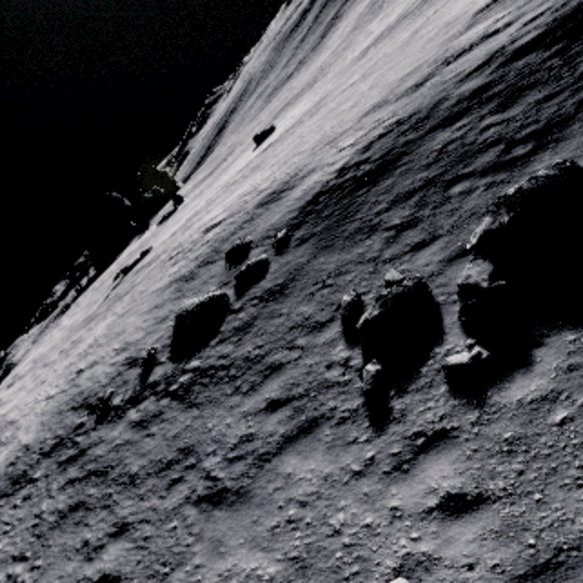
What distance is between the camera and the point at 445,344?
9.18 metres

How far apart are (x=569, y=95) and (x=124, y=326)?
14.6 metres

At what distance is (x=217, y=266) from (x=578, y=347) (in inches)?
475

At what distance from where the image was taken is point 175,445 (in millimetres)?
11487

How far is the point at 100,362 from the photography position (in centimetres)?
1865

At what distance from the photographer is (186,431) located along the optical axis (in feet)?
38.3

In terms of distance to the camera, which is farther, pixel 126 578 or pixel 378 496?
pixel 126 578

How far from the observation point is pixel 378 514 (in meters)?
7.46

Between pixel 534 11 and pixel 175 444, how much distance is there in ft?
47.6

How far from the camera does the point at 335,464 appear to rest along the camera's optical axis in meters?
8.56

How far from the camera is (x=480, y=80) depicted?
621 inches

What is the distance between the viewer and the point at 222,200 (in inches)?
1060

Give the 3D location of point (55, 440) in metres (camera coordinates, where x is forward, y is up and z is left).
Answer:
(15.96, -4.36, 6.92)

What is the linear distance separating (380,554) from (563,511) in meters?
1.98

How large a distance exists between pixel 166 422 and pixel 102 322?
12472 millimetres

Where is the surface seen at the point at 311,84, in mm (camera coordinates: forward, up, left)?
(49417, 17162, -1214)

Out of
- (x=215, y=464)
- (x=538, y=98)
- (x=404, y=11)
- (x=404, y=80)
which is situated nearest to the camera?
(x=215, y=464)

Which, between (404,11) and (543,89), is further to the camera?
(404,11)

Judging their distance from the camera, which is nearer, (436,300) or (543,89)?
(436,300)

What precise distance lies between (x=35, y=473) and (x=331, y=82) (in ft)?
96.8

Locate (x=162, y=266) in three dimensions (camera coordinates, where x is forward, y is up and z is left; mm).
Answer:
(23236, 1032, 5397)

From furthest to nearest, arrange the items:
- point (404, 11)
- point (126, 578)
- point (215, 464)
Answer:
point (404, 11), point (215, 464), point (126, 578)

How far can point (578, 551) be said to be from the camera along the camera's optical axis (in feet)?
19.5
